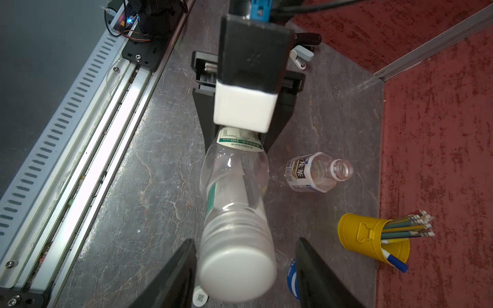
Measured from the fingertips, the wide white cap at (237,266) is 1.5 centimetres away.
